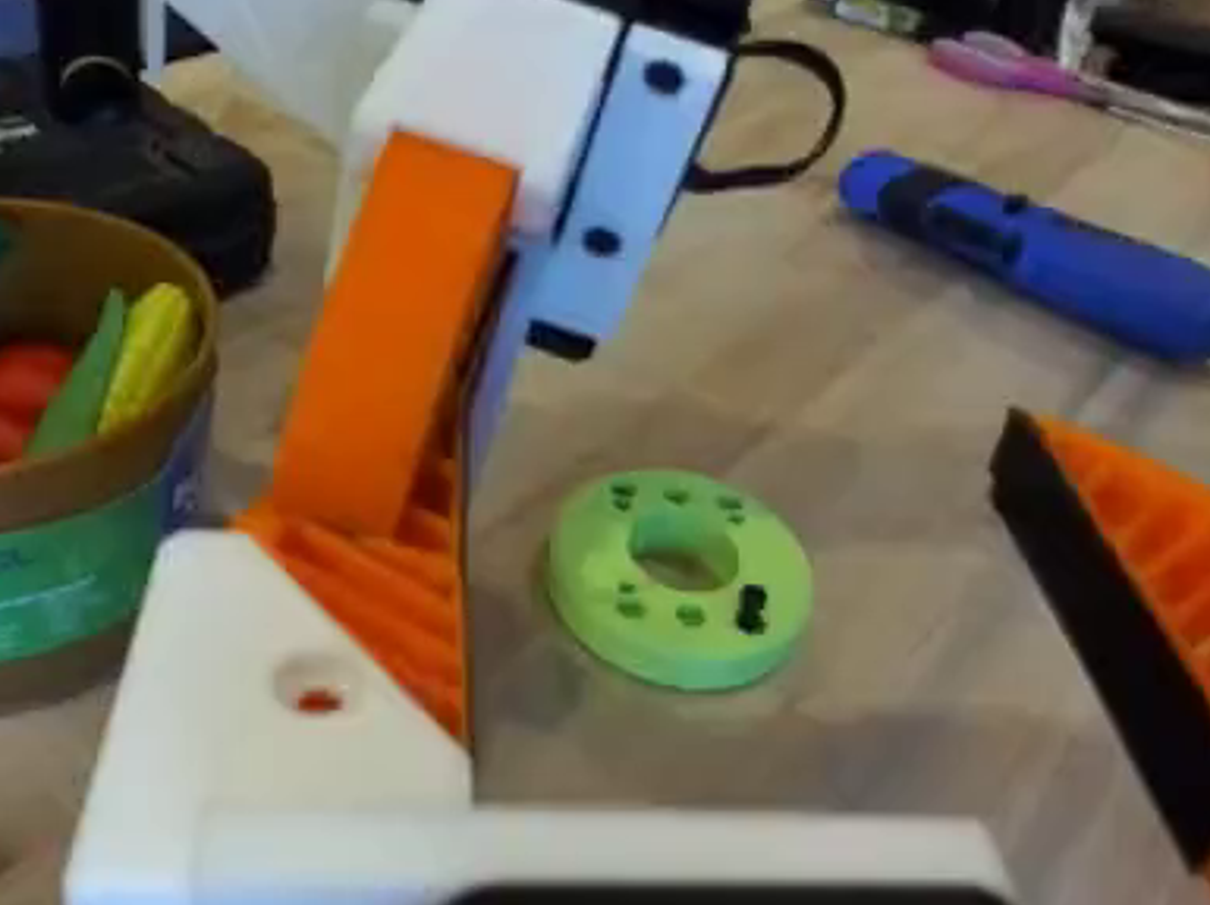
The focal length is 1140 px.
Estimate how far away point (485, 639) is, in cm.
37.1
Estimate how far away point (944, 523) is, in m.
0.44
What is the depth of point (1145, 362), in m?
0.55
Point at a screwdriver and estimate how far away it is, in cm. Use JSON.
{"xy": [1092, 271], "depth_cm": 55.0}
